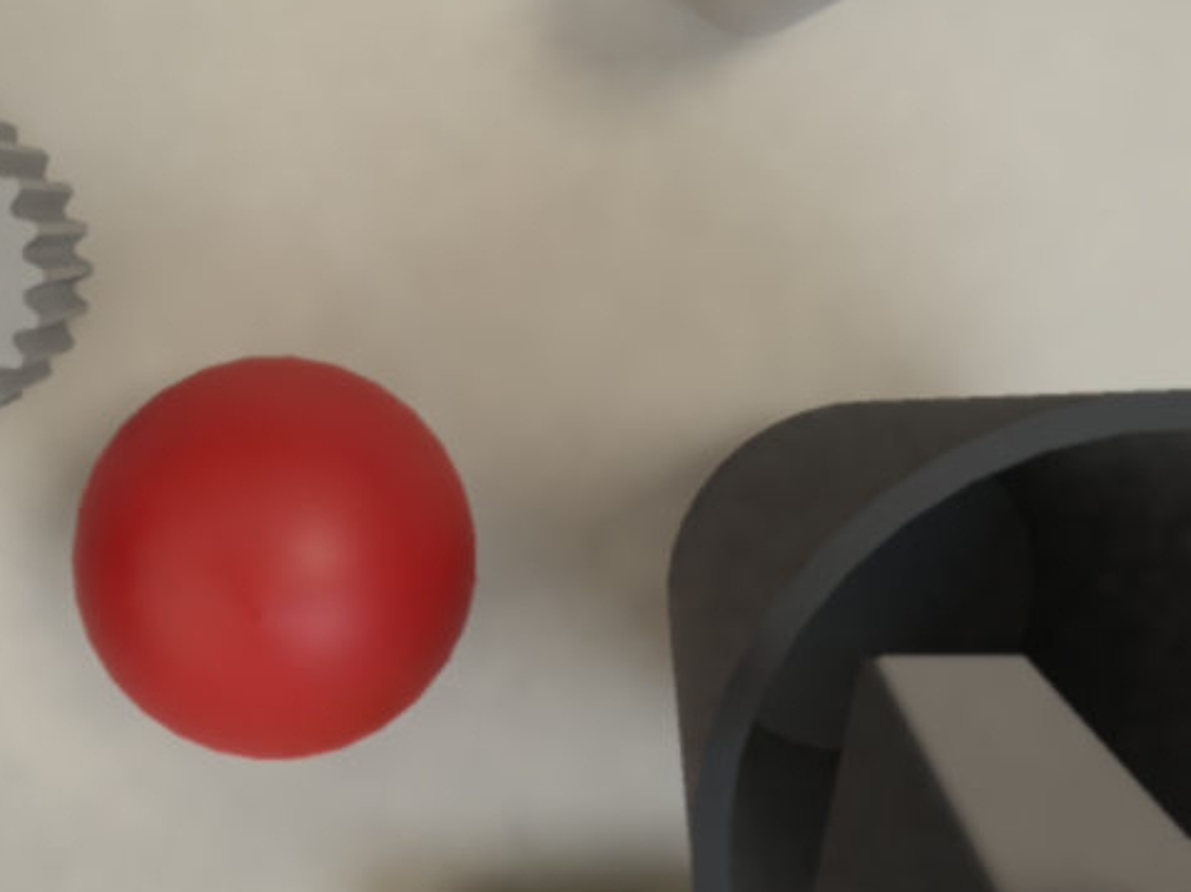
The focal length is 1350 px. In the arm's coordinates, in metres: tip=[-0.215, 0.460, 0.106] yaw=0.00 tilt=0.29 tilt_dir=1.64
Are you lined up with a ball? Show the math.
Ball: pixel (275, 556)
Spot straight below the gripper: (315, 594)
Error right in the picture ≈ -0.004 m
Error up in the picture ≈ 0.004 m
Picture right, in the arm's axes = (cos(yaw), sin(yaw)) = (cos(0.00), sin(0.00)) = (1.000, 0.000)
Picture up, in the arm's axes = (-sin(yaw), cos(yaw)) = (0.000, 1.000)
Move = error right · picture right + error up · picture up = -0.004 · (1.000, 0.000) + 0.004 · (0.000, 1.000) = (-0.004, 0.004) m
Goal = tip + move = (-0.215, 0.460) + (-0.004, 0.004) = (-0.219, 0.464) m
Length of the move = √((-0.004)² + 0.004²) = 0.006 m
Lined up (within 0.02 m)? 0.006 < 0.02, so yes
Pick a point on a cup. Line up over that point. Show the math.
Cup: pixel (943, 584)
Spot straight below the gripper: (315, 594)
Error right in the picture ≈ 0.079 m
Error up in the picture ≈ -0.010 m
Picture right, in the arm's axes = (cos(yaw), sin(yaw)) = (cos(0.00), sin(0.00)) = (1.000, 0.000)
Picture up, in the arm's axes = (-sin(yaw), cos(yaw)) = (0.000, 1.000)
Move = error right · picture right + error up · picture up = 0.079 · (1.000, 0.000) + (-0.010) · (0.000, 1.000) = (0.079, -0.010) m
Goal = tip + move = (-0.215, 0.460) + (0.079, -0.010) = (-0.136, 0.450) m
Length of the move = √(0.079² + (-0.010)²) = 0.080 m
Lined up to begin with (within 0.02 m)? 0.080 ≥ 0.02, so no
